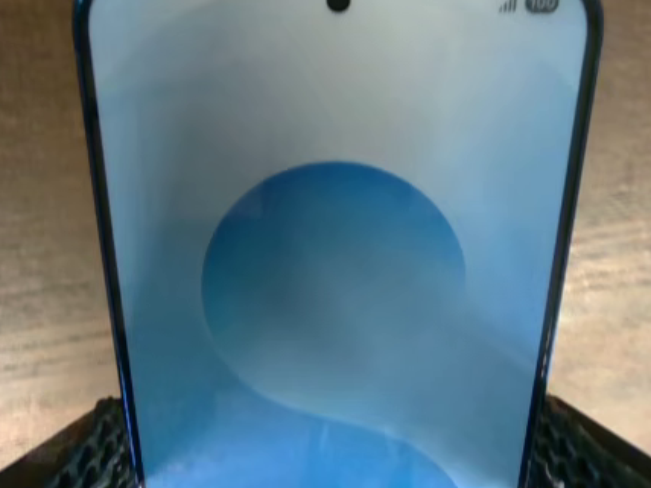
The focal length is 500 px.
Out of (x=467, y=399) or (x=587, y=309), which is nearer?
(x=467, y=399)

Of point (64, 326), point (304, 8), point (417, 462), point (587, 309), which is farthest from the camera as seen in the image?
point (587, 309)

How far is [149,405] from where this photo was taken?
9.2 centimetres

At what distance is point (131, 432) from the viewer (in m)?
0.09

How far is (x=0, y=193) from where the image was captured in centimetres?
14.7

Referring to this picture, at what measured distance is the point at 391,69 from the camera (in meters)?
0.08

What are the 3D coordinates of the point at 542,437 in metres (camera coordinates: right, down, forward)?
(0.040, 0.035, 0.089)

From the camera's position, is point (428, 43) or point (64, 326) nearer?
point (428, 43)

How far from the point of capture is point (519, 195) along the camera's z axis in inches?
3.11

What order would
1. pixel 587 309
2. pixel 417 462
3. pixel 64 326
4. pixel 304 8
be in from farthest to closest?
pixel 587 309, pixel 64 326, pixel 417 462, pixel 304 8

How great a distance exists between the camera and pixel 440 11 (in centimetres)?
7.3

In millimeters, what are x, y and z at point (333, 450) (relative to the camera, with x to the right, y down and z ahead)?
(2, 40, 94)

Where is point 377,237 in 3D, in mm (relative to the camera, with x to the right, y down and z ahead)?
(9, -1, 83)

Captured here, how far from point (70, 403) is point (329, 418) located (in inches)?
5.16

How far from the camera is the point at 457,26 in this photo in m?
0.07

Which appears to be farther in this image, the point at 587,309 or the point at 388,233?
the point at 587,309

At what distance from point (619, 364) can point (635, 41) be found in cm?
13.2

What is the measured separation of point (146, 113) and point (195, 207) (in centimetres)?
1.6

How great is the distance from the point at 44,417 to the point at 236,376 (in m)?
0.13

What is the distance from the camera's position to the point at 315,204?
0.267 feet

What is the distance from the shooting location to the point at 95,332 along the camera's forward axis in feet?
0.56

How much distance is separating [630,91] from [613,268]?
0.07 meters
